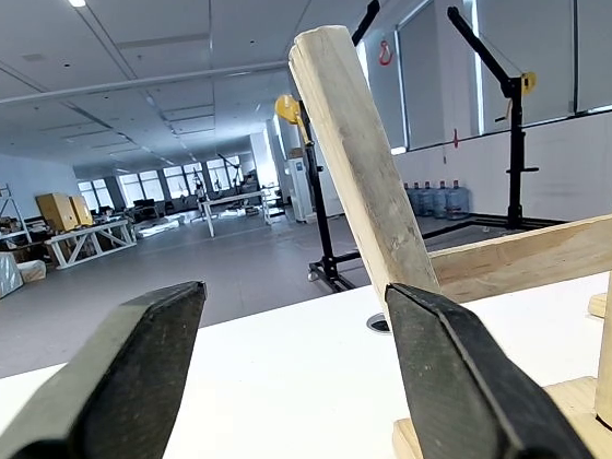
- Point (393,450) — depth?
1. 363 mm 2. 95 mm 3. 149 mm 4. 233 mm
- 4. 233 mm
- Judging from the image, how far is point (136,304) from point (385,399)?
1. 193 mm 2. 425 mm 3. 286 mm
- 3. 286 mm
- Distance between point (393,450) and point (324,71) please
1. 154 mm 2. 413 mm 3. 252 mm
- 3. 252 mm
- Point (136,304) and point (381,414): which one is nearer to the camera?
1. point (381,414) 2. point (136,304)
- 2. point (136,304)
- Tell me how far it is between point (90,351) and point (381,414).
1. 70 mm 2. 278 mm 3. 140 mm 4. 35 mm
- 2. 278 mm
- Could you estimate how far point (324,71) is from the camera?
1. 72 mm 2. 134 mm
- 2. 134 mm
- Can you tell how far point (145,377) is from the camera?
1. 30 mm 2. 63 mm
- 2. 63 mm
